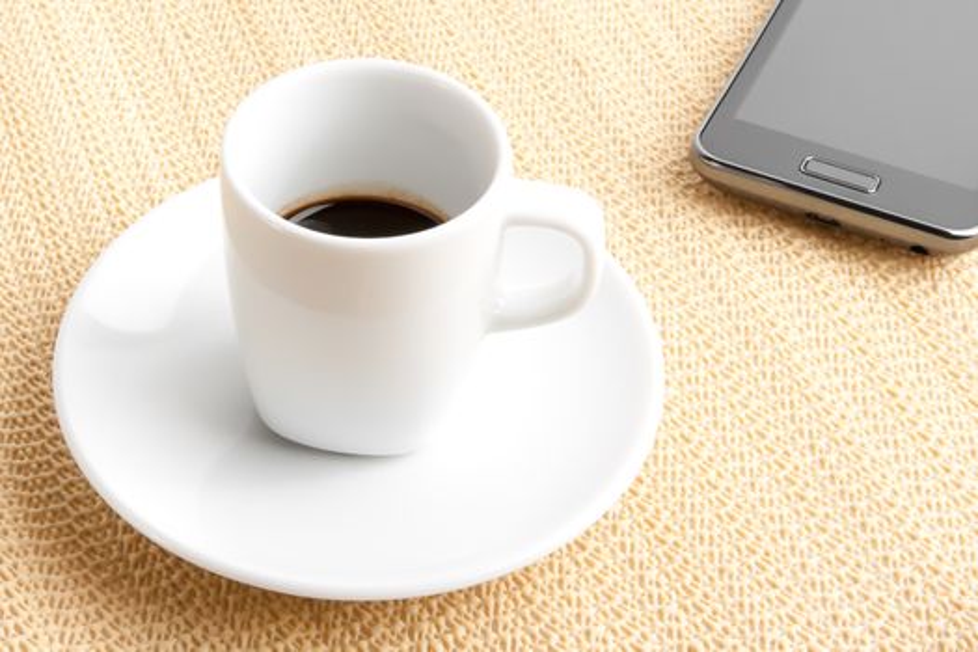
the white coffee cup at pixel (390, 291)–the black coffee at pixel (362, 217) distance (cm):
4.7
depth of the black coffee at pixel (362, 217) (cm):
40.5
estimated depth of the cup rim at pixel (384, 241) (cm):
35.5
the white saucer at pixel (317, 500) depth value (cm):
38.1
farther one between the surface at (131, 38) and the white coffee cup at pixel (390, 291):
surface at (131, 38)
